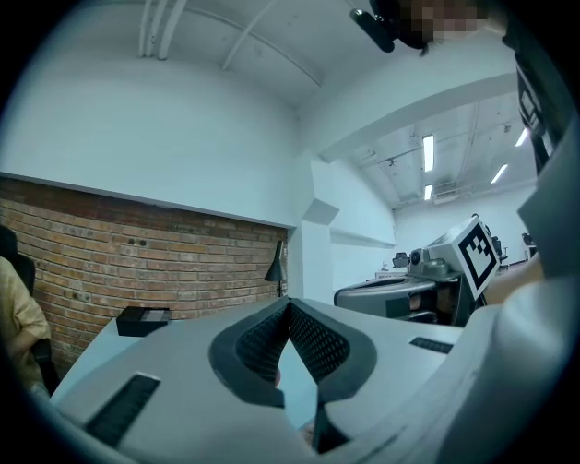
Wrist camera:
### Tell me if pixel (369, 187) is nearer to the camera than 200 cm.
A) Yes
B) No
B

